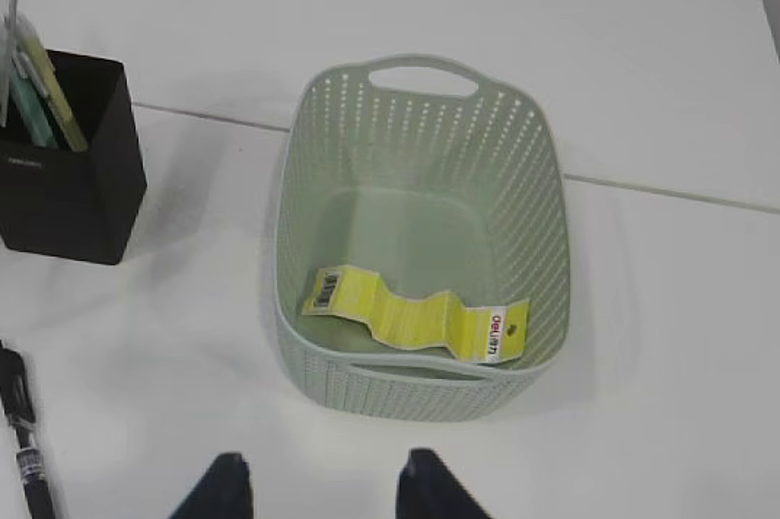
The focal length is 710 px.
If a marble started at the pen holder at pixel (60, 203) and rolled straight toward the right edge of the photo, would it cross the photo's centre line?
Yes
If the arm reached for the image centre instead of the pen holder at pixel (60, 203), which way would it need to shift to reach the pen holder at pixel (60, 203), right or left?
Left
